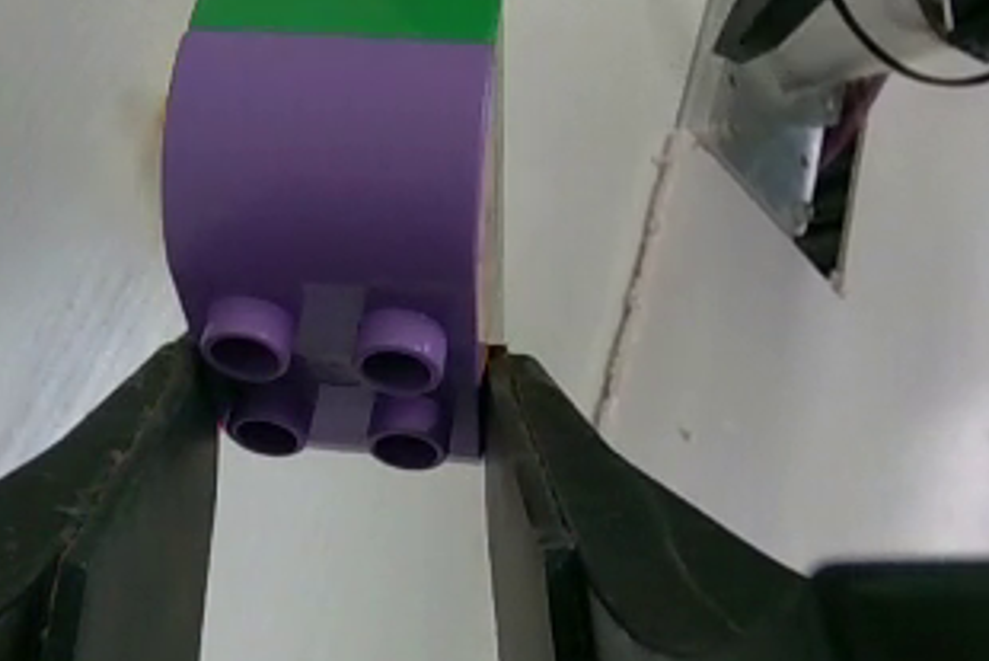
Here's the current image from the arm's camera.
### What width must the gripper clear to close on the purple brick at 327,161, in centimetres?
3.2 cm.

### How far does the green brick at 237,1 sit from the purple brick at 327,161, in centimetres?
2.1 cm.

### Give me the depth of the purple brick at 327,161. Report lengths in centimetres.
12.1 cm.

